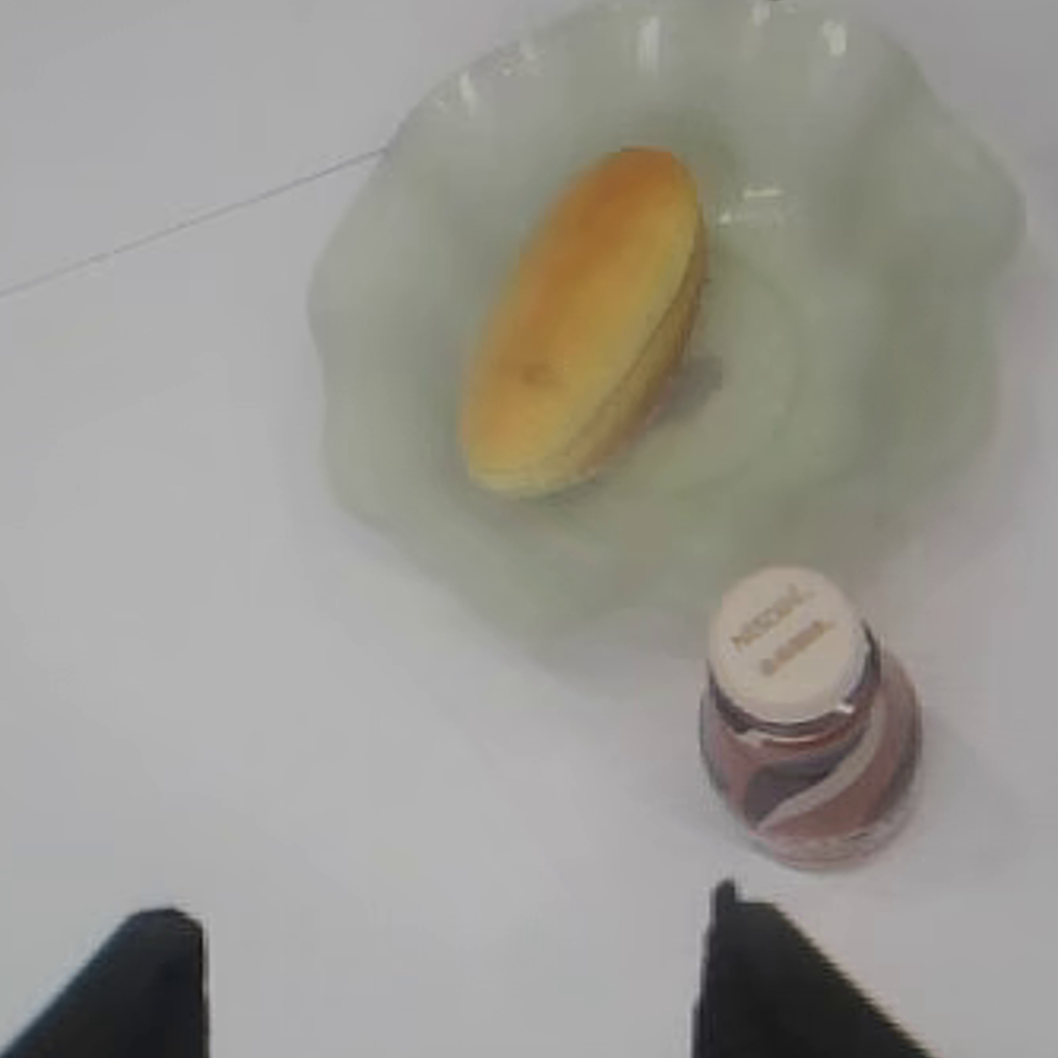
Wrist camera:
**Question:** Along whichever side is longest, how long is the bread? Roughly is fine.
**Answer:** about 12 centimetres

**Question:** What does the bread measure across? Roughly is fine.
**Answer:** about 6 centimetres

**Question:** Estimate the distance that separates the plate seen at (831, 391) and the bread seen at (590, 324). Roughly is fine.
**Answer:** about 9 centimetres

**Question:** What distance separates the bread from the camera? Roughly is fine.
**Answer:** about 47 centimetres

